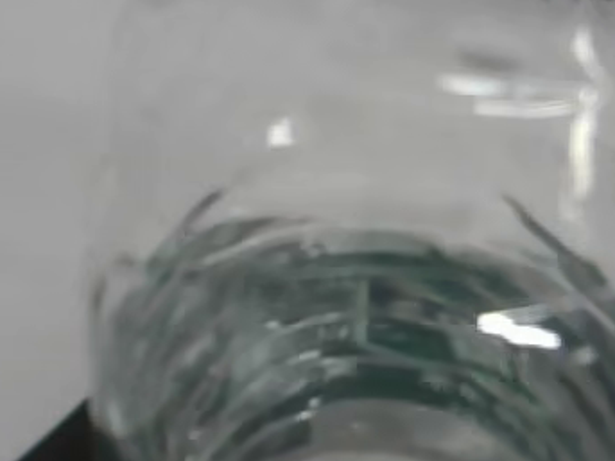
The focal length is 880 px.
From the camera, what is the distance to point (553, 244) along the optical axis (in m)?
0.29

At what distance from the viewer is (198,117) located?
348mm

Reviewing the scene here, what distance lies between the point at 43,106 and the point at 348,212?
134mm

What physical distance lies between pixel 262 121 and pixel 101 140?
64mm

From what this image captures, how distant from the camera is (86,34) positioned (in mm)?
419

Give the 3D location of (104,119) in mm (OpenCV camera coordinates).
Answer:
(-77, -42, 338)

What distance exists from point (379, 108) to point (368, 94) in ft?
0.05

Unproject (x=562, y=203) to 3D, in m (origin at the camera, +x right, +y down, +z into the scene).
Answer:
(0.090, -0.009, 0.309)

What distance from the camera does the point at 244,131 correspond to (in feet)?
1.12

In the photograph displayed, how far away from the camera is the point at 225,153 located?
0.33 metres

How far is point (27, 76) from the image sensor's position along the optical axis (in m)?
0.37

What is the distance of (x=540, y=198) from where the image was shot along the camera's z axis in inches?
12.31

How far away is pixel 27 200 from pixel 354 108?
14.0 cm

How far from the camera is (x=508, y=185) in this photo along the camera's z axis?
31.8 cm

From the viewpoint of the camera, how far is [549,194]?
31.4 centimetres

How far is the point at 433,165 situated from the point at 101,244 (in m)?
0.13

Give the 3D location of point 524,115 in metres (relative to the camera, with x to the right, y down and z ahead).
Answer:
(0.092, -0.049, 0.367)
